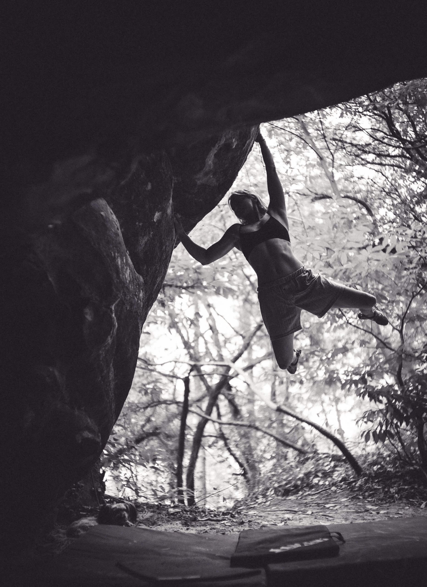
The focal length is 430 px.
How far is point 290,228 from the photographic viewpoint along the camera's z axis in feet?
24.9

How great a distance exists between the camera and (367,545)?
8.80 ft

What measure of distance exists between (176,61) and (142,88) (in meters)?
0.21

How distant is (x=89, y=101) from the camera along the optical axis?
6.72 ft

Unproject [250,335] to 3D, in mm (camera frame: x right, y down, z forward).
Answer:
(924, 1045, 10680)

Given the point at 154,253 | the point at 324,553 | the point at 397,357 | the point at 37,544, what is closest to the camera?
the point at 324,553

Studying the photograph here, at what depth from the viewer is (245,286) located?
11.3 m

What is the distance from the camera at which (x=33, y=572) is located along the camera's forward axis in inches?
95.8

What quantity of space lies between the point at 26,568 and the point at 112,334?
5.04 ft

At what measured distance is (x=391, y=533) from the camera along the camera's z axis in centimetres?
291

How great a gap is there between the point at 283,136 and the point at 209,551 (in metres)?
6.48

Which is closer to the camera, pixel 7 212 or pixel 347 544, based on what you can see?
pixel 7 212

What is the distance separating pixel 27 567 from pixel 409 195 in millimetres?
6782

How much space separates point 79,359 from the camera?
9.93 ft

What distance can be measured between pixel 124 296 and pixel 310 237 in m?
4.17

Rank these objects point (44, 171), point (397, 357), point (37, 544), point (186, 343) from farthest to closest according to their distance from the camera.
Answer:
1. point (186, 343)
2. point (397, 357)
3. point (37, 544)
4. point (44, 171)

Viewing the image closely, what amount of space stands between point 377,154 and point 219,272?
3.38 metres

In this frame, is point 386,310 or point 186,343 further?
point 186,343

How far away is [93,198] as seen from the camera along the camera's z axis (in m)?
2.65

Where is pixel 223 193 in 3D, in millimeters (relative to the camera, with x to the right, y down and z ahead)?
(117, -1149, 4895)

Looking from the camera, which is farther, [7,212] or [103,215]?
[103,215]

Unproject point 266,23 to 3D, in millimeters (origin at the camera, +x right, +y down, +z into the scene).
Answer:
(250, -1279, 2014)

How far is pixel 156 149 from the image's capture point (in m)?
2.52
